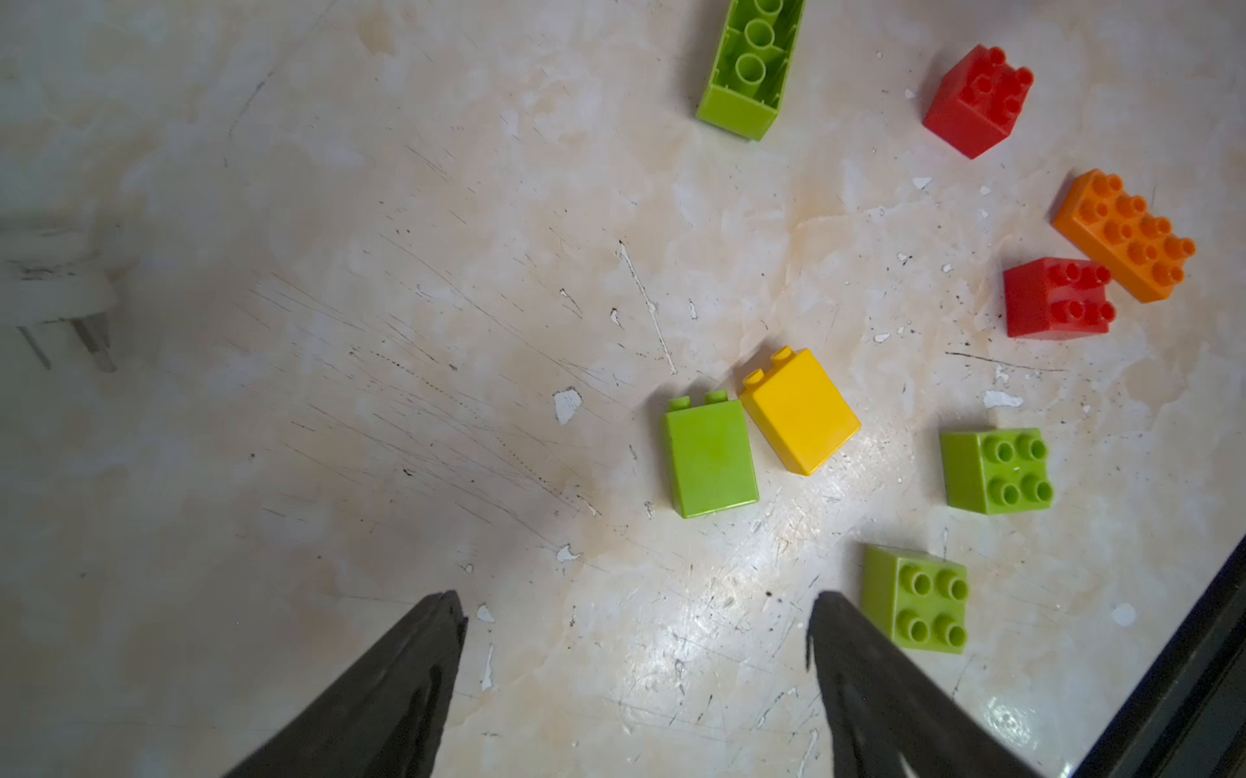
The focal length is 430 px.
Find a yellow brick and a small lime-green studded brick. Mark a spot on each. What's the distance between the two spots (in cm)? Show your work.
Yellow brick: at (802, 414), depth: about 17.6 cm
Small lime-green studded brick: at (915, 592), depth: about 16.7 cm
Offset in the image plane: about 7.5 cm
Depth offset = 17.6 - 16.7 = 0.9 cm
Total distance = sqrt(offset in the image plane^2 + depth offset^2) = sqrt(7.5^2 + 0.9^2) = 7.6 cm
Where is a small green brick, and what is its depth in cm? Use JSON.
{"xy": [993, 463], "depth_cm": 18.1}
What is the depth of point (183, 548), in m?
0.15
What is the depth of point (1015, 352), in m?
0.21
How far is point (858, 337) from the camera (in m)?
0.20
